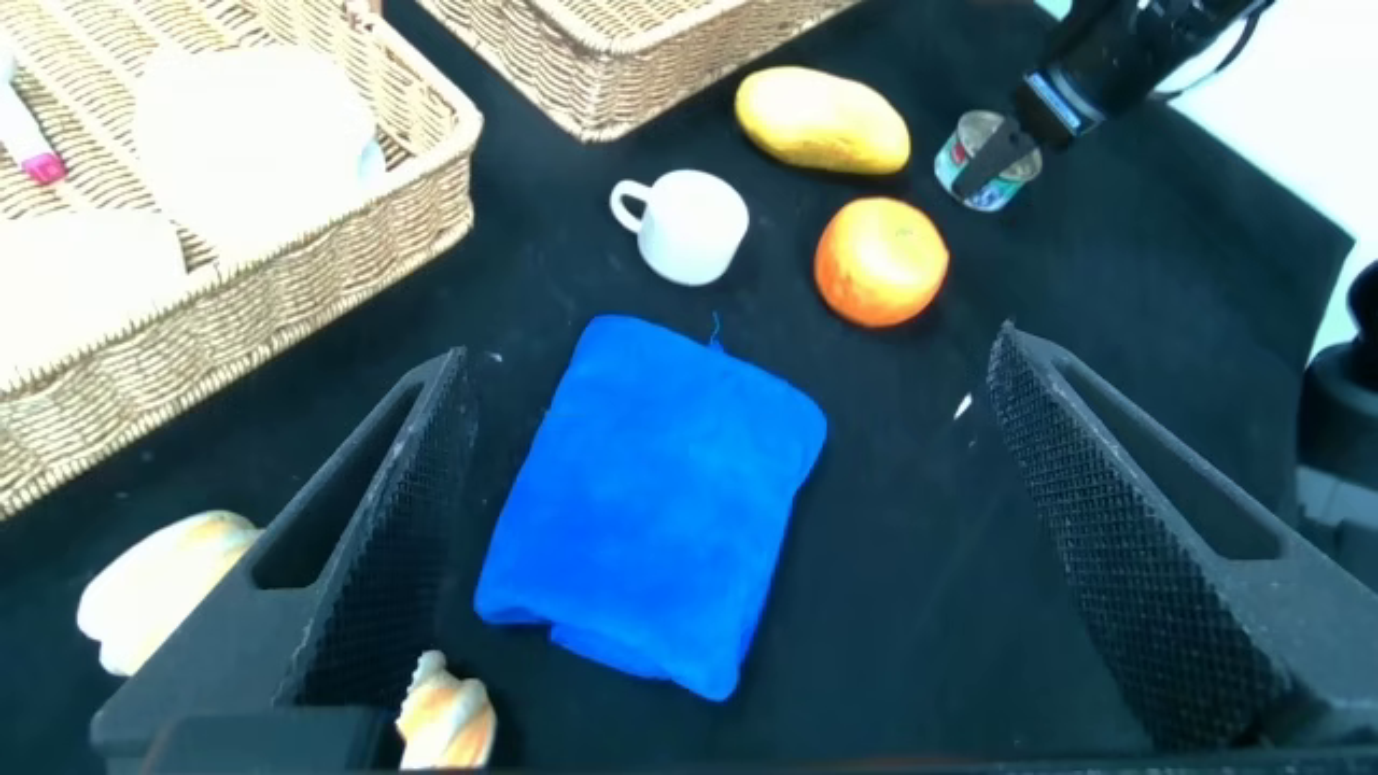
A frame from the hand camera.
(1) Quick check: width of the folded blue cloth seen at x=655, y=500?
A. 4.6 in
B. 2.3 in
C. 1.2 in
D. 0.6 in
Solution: A
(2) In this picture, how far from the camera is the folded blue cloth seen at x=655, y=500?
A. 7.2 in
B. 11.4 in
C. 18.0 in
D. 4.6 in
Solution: B
